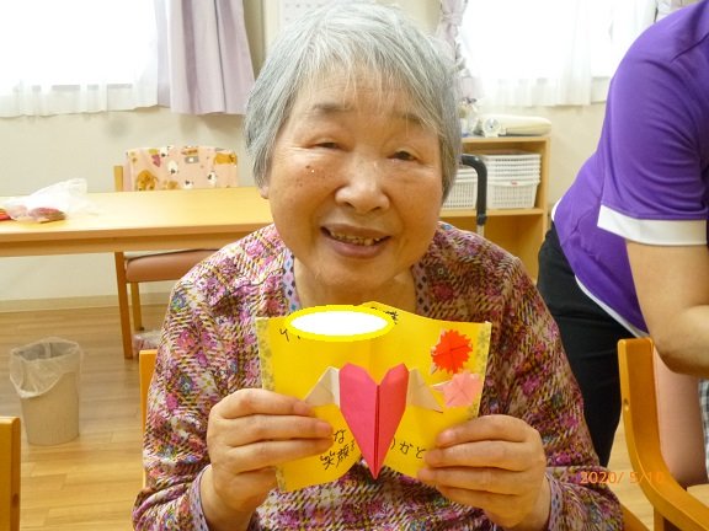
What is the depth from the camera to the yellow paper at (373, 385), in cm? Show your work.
Opposite edges: (262, 385), (484, 385)
True size across the view ≈ 16.0 cm
Apparent size = 484 − 262 = 222 px
Focal length ≈ 860 px
Depth = focal length × true size ÷ apparent size = 860 × 16.0 ÷ 222 = 62.0 cm
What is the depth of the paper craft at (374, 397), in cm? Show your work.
Opposite edges: (261, 383), (484, 383)
True size across the view ≈ 16.0 cm
Apparent size = 484 − 261 = 223 px
Depth = focal length × true size ÷ apparent size = 860 × 16.0 ÷ 223 = 61.7 cm
